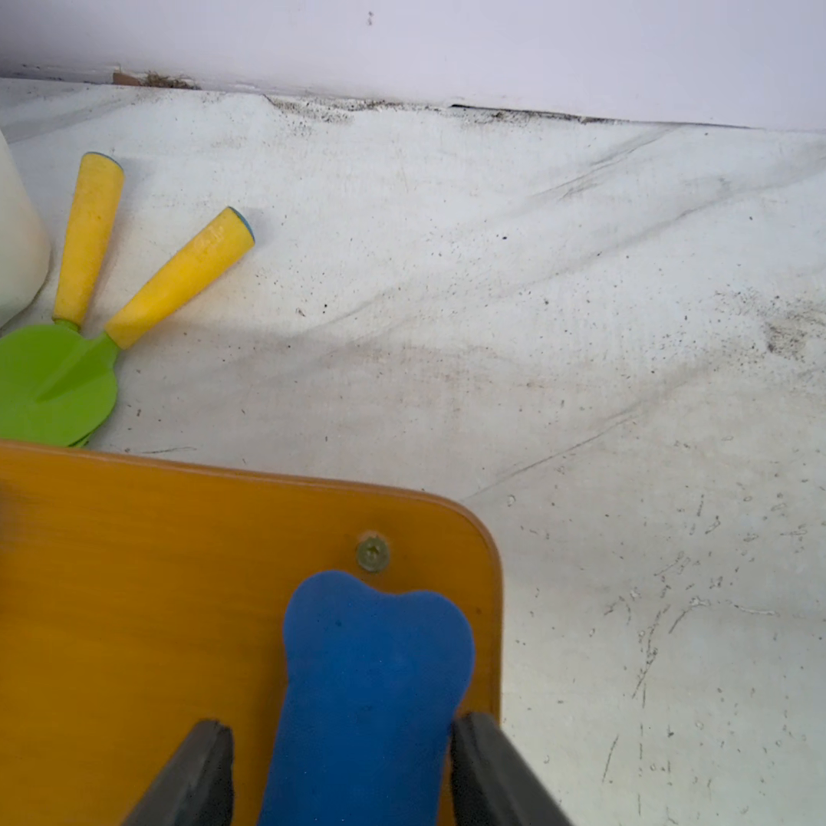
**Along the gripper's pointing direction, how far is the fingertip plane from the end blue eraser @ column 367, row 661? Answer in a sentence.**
To be level with the end blue eraser @ column 367, row 661, the gripper must still advance 7 mm.

